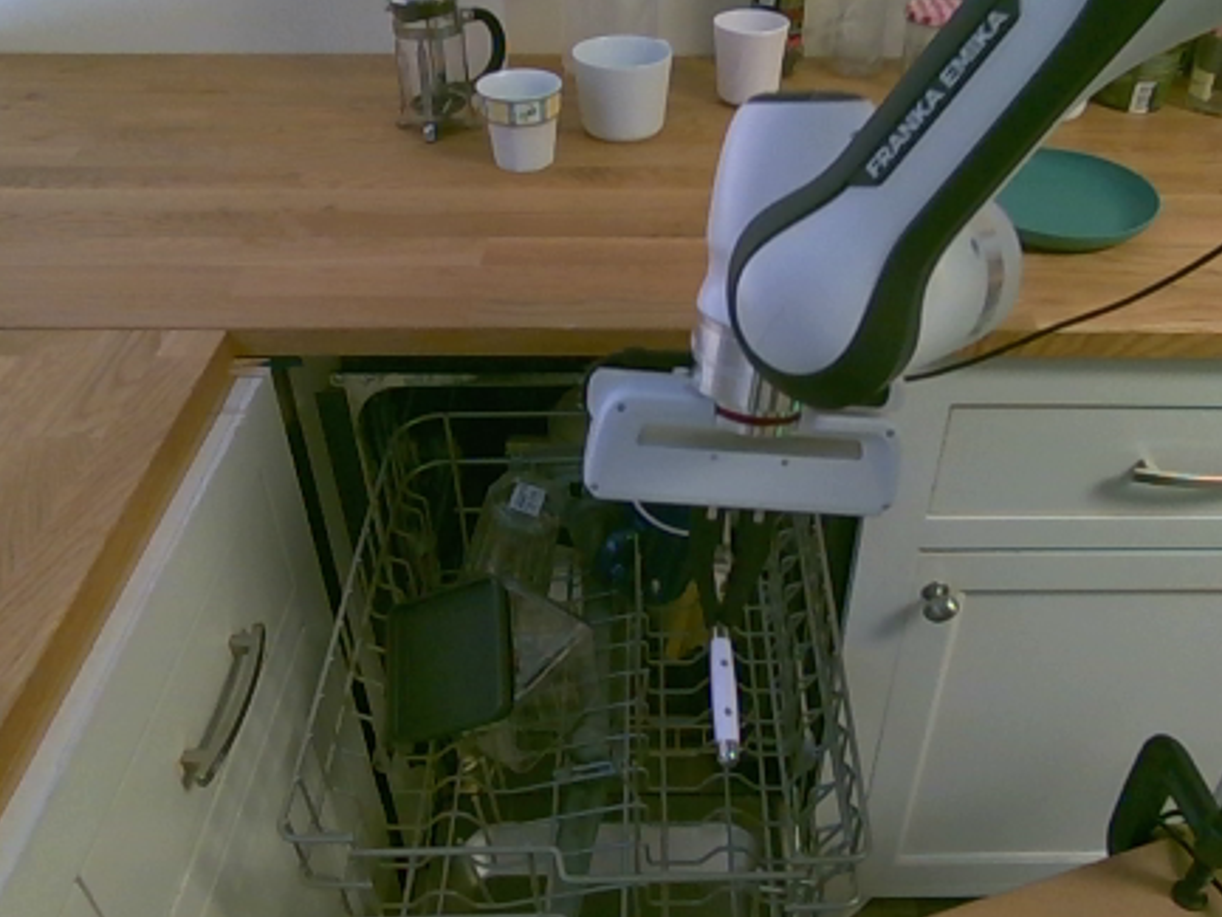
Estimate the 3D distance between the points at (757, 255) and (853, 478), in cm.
22.7
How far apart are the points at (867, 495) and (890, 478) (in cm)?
1.9
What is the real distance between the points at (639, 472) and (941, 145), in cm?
29.7
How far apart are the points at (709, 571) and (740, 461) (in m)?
0.09
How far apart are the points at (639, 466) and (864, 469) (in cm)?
14.2
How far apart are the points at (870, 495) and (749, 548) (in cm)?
8.6
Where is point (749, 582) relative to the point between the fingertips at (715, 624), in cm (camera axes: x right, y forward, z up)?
2.1, -2.7, 3.2
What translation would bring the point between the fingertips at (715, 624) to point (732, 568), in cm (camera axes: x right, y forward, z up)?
0.9, -2.6, 4.2
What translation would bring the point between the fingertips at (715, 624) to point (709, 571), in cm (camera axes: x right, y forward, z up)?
-0.6, -3.2, 4.0
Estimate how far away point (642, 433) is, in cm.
68.9
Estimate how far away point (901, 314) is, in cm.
49.7
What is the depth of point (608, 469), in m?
0.69
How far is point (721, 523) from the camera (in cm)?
72.3
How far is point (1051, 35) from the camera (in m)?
0.44
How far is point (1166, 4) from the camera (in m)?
0.43
